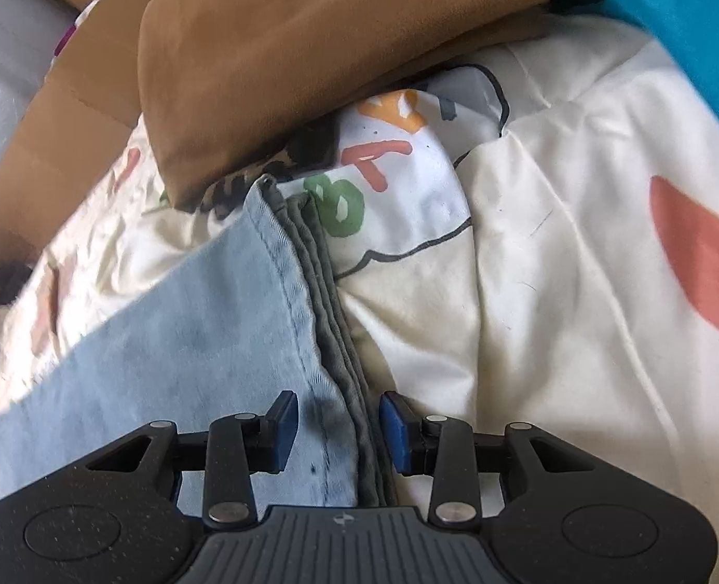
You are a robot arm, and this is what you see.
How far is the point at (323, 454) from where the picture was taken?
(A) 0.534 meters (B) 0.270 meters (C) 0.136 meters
C
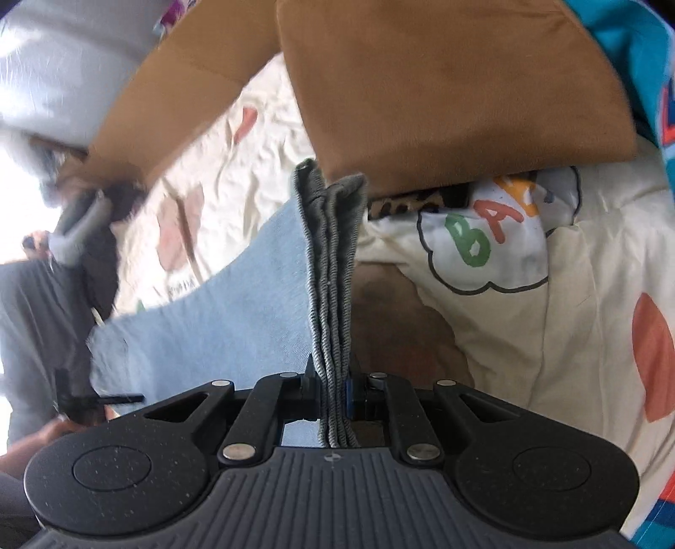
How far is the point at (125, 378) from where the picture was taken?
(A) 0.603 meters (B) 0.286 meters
A
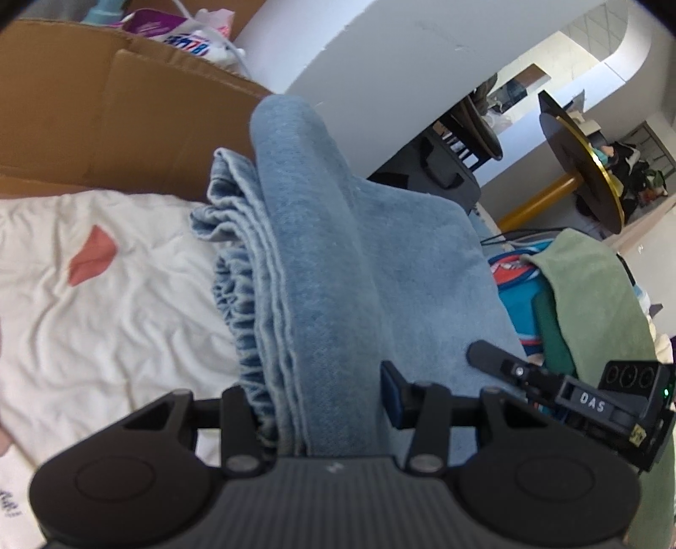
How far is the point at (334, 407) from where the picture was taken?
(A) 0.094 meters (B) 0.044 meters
A
